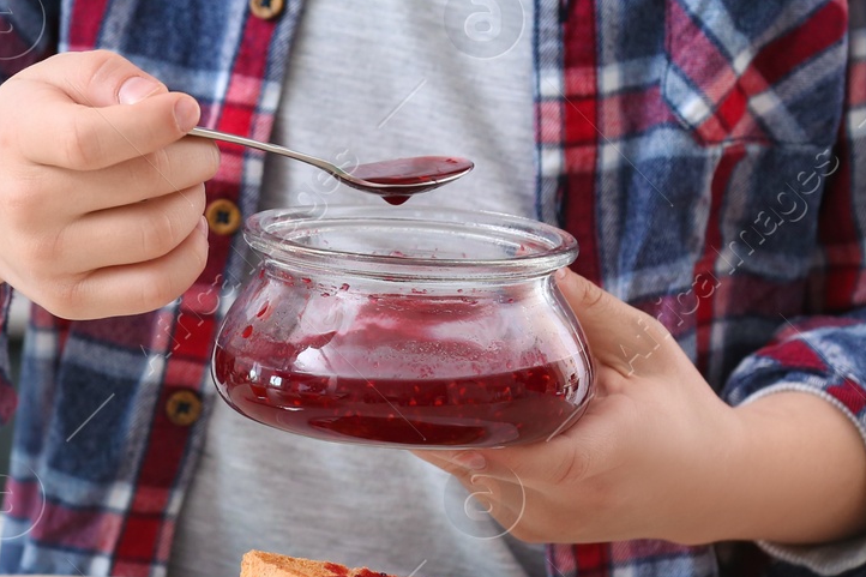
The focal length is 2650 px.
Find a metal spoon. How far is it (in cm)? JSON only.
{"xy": [365, 174], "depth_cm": 83.2}
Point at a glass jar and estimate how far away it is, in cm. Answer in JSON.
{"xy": [404, 329], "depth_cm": 74.9}
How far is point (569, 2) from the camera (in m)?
0.961
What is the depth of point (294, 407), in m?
0.757
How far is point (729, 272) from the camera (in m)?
0.983
